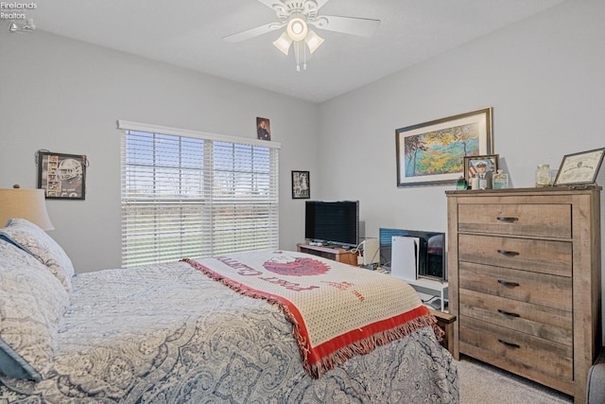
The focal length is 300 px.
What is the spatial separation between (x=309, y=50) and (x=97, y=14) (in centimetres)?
167

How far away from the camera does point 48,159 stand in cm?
258

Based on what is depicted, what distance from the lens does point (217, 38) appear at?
269 centimetres

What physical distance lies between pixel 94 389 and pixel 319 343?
79cm

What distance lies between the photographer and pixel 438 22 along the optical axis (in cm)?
246

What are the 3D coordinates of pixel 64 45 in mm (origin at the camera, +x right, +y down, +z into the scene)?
(-2095, -1374, 2672)

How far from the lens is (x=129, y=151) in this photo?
301 centimetres

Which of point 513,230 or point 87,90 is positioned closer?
point 513,230

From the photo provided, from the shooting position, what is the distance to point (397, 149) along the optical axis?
11.2ft

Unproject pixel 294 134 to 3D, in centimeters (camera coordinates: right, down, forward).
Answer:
(-11, -94, 423)

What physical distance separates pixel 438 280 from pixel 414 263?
25 centimetres

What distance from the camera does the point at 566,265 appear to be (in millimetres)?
1859

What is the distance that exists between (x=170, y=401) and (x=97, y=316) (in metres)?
0.49

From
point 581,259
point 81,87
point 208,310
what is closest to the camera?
point 208,310

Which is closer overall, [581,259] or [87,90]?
[581,259]

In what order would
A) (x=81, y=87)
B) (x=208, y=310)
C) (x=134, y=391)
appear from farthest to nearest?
(x=81, y=87) > (x=208, y=310) > (x=134, y=391)

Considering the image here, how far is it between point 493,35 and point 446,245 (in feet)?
6.23

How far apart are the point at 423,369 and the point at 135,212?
282cm

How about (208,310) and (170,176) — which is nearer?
(208,310)

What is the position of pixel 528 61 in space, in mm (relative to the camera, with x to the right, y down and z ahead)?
(1824, -1135, 2443)

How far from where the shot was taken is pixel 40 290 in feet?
3.52

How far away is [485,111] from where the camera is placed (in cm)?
269

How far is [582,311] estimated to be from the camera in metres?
1.79
